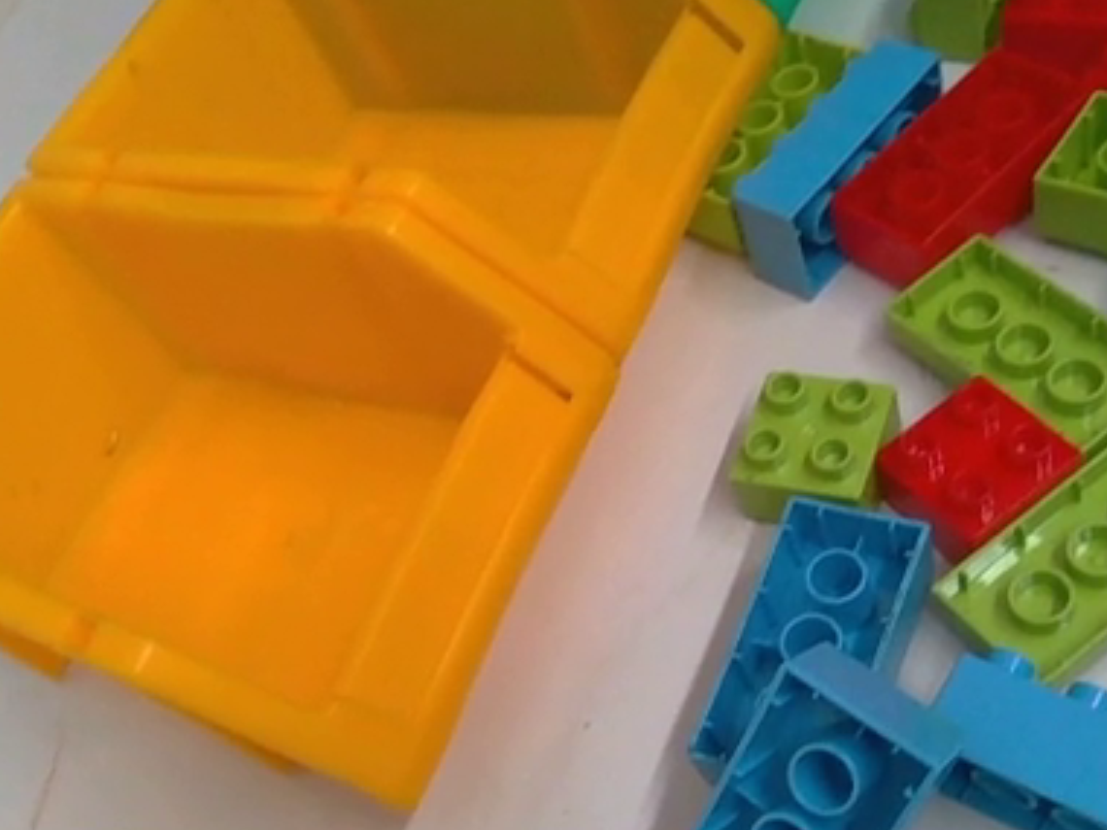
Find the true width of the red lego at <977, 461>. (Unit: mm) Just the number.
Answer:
35
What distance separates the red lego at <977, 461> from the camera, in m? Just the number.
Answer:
0.250
